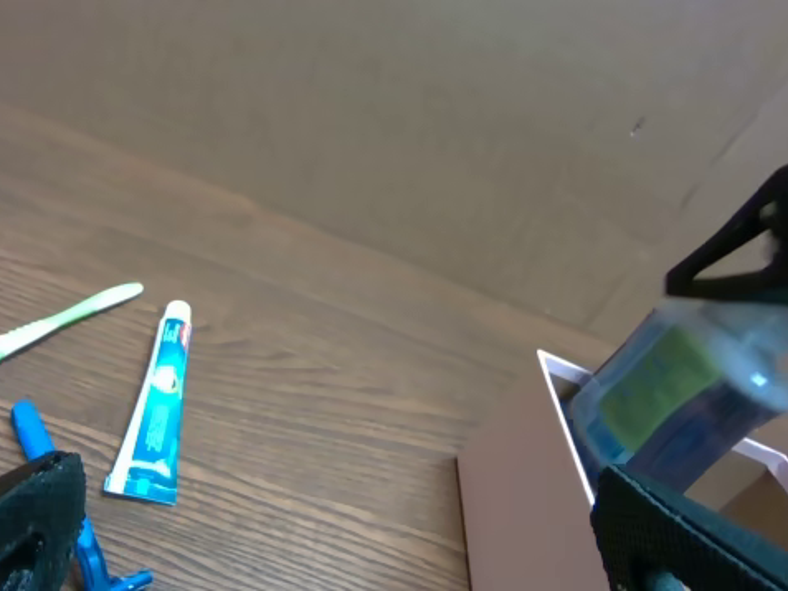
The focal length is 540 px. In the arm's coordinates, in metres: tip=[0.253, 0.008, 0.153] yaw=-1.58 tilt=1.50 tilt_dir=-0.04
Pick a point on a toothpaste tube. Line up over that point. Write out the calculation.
Toothpaste tube: pixel (142, 477)
Spot straight below the gripper: below the picture
Offset right in the picture ≈ -0.035 m
Offset up in the picture ≈ 0.113 m
Picture right, in the arm's axes = (cos(yaw), sin(yaw)) = (cos(-1.58), sin(-1.58)) = (-0.009, -1.000)
Picture up, in the arm's axes = (-sin(yaw), cos(yaw)) = (1.000, -0.009)
Move = offset right × picture right + offset up × picture up = -0.035 × (-0.009, -1.000) + 0.113 × (1.000, -0.009) = (0.113, 0.034) m
Goal = tip + move = (0.253, 0.008) + (0.113, 0.034) = (0.366, 0.042) m
Length of the move = √(0.113² + 0.034²) = 0.118 m
Lined up before the move (within 0.02 m)? 0.118 ≥ 0.02, so no
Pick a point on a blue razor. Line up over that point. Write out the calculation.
Blue razor: pixel (28, 426)
Spot straight below the gripper: below the picture
Offset right in the picture ≈ -0.093 m
Offset up in the picture ≈ 0.121 m
Picture right, in the arm's axes = (cos(yaw), sin(yaw)) = (cos(-1.58), sin(-1.58)) = (-0.009, -1.000)
Picture up, in the arm's axes = (-sin(yaw), cos(yaw)) = (1.000, -0.009)
Move = offset right × picture right + offset up × picture up = -0.093 × (-0.009, -1.000) + 0.121 × (1.000, -0.009) = (0.122, 0.092) m
Goal = tip + move = (0.253, 0.008) + (0.122, 0.092) = (0.375, 0.100) m
Length of the move = √(0.122² + 0.092²) = 0.153 m
Lined up before the move (within 0.02 m)? 0.153 ≥ 0.02, so no
